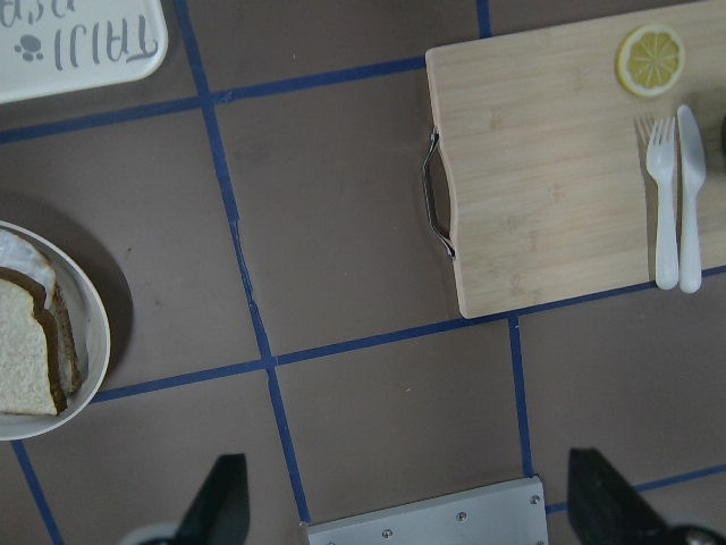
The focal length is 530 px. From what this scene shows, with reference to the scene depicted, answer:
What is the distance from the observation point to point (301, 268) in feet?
1.55

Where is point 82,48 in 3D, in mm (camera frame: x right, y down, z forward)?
(-220, -174, 408)

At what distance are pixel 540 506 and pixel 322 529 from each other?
23.2 centimetres

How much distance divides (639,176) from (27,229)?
53.1 centimetres

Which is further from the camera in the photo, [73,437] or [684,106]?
[73,437]

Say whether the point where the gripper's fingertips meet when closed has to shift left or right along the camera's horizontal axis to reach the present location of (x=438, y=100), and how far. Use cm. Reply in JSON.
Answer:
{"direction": "right", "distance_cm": 4.9}

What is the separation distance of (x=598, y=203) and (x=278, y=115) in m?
0.29

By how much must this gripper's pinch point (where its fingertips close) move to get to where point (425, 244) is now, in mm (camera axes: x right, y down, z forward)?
(43, -83, 320)

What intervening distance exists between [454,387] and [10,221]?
42.3 centimetres

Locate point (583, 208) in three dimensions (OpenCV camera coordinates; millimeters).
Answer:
(195, -57, 471)

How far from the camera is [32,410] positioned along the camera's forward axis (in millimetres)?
443

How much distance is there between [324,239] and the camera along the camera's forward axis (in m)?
0.47

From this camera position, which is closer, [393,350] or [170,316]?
[170,316]

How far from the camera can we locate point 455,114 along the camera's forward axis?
439 mm

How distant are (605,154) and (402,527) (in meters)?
0.41

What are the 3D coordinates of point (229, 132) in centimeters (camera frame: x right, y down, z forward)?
(-11.2, -11.6, 43.7)

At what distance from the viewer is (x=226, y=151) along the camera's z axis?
1.448 ft

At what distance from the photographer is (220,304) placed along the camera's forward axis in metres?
0.47

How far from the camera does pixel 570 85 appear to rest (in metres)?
0.44

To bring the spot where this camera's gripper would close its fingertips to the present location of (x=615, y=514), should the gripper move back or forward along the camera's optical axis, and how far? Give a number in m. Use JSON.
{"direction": "back", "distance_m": 0.043}

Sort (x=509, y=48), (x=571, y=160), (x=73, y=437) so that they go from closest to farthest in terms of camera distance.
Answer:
(x=509, y=48) → (x=571, y=160) → (x=73, y=437)

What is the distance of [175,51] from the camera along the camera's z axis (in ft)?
1.37

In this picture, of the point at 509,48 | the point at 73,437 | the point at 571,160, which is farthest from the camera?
the point at 73,437

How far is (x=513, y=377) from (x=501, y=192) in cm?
18.8

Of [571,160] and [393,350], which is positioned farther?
[393,350]

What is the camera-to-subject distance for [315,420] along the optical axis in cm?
51.6

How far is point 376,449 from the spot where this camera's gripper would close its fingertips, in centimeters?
38.9
